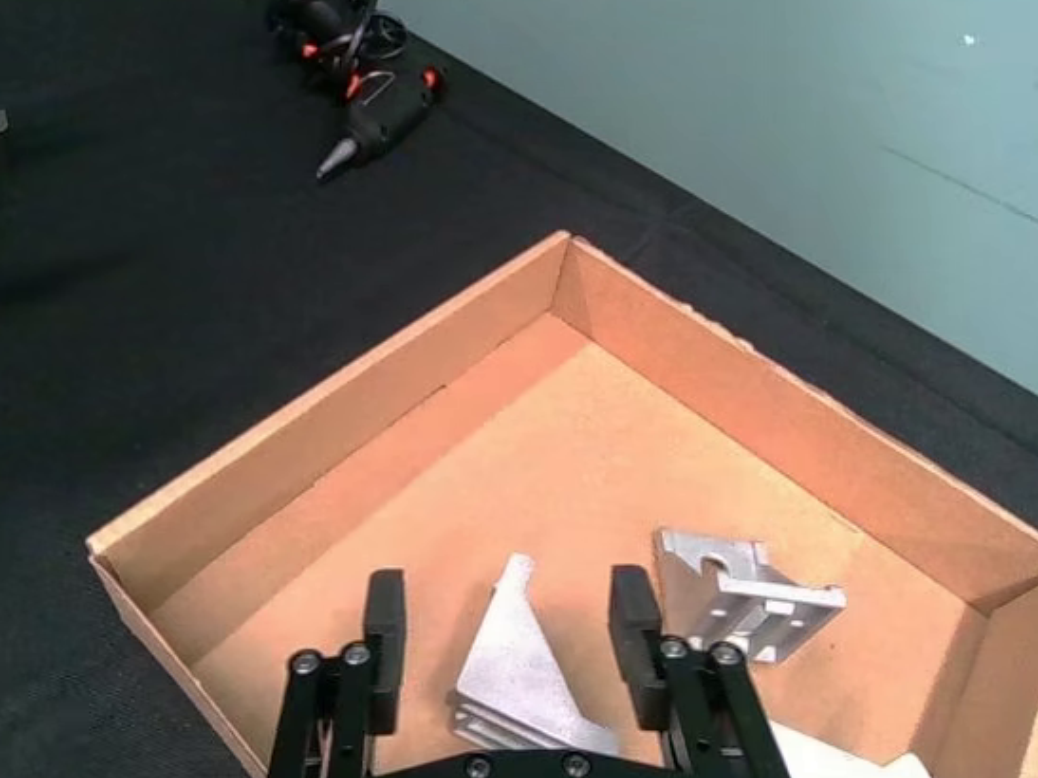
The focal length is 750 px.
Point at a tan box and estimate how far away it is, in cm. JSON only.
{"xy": [560, 412], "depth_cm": 28.1}
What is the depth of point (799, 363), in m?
0.320
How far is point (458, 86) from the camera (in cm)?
44.4
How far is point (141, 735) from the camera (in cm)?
19.0
